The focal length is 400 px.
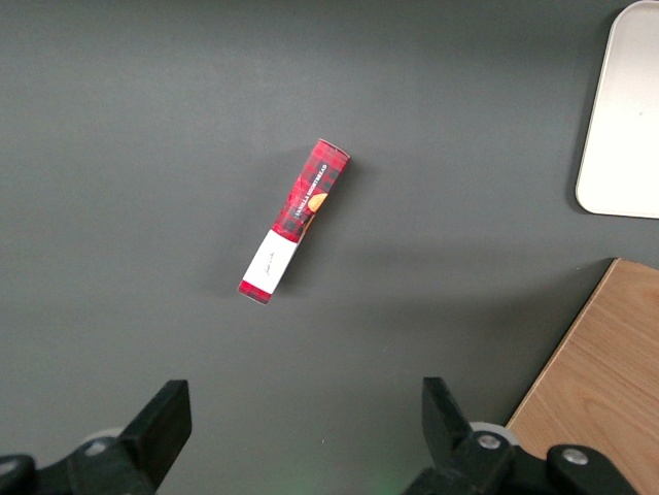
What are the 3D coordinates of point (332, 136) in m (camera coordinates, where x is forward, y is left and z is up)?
(0.517, 0.000, 0.150)

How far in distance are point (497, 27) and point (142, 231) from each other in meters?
0.528

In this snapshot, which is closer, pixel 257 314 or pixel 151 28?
pixel 151 28

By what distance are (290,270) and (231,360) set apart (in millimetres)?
166

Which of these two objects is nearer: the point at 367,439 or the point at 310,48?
the point at 310,48

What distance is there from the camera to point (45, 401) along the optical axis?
24.42 inches

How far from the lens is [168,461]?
123 mm

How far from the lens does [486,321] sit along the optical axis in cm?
59.0

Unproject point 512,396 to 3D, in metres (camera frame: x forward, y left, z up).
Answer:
(0.625, -0.283, -0.226)

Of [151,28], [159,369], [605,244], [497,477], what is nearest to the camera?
[497,477]

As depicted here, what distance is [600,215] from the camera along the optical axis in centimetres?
54.8

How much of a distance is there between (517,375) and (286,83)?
1.777ft

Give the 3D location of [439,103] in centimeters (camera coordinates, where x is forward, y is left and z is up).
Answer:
(50.7, -13.6, 19.0)

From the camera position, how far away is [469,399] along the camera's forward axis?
64.2 cm

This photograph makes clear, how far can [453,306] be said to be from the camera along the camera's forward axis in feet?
1.910

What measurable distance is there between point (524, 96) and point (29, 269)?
0.712 metres

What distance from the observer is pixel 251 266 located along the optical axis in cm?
49.9

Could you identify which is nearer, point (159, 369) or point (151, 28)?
point (151, 28)

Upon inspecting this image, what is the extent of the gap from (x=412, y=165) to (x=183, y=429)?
0.458m

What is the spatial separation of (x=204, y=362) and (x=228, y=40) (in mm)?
447

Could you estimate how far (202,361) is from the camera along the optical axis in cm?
60.4

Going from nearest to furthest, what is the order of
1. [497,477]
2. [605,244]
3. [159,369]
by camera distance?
[497,477] < [605,244] < [159,369]

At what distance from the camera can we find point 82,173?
53.0cm
